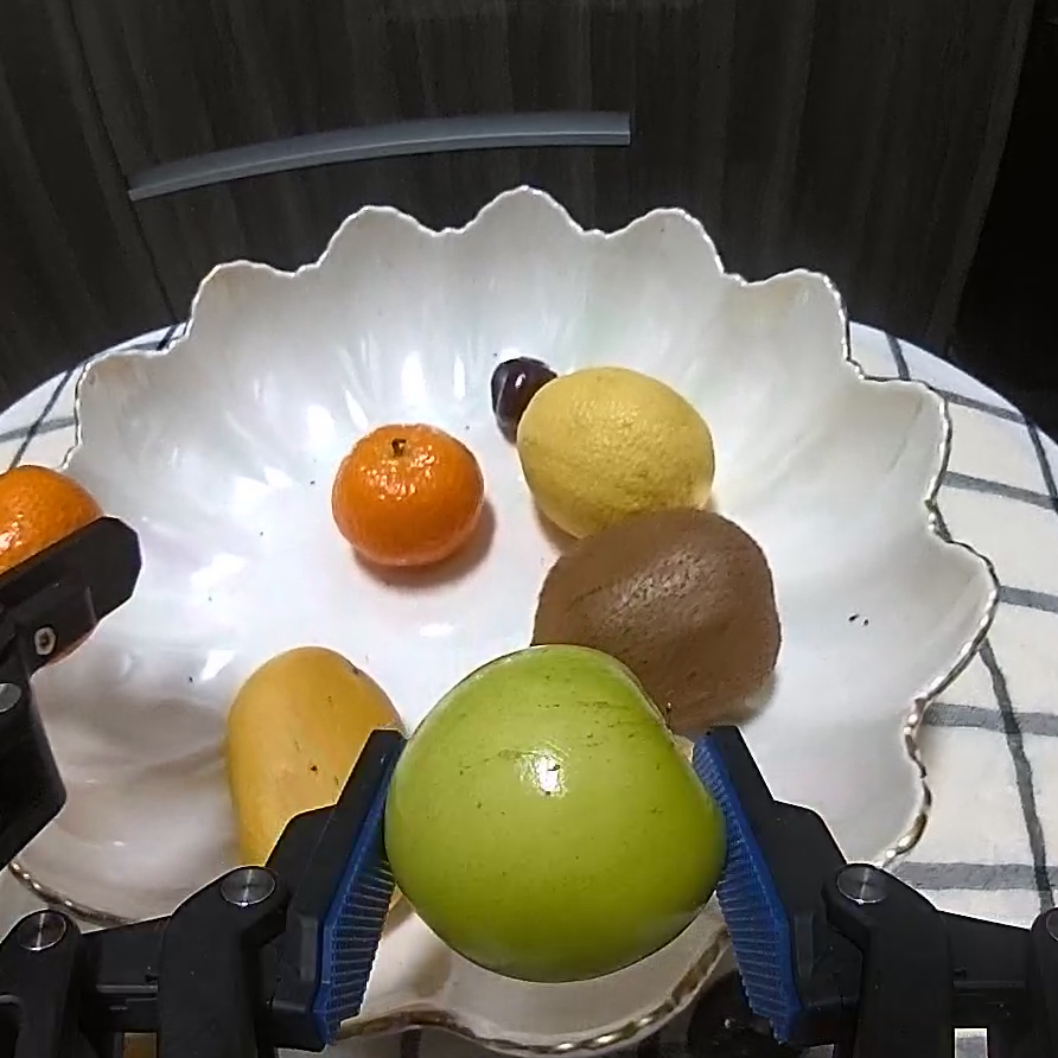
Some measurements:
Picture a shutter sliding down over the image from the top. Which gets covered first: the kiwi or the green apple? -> the kiwi
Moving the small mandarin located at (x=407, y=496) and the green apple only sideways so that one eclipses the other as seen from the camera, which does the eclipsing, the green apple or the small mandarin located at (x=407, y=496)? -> the green apple
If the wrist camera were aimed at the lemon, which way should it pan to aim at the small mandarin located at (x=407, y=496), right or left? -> left
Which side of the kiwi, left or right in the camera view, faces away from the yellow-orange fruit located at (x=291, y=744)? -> right
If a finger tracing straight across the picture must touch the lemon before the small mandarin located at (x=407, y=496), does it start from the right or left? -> right
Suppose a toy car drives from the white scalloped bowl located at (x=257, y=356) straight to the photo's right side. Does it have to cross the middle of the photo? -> yes
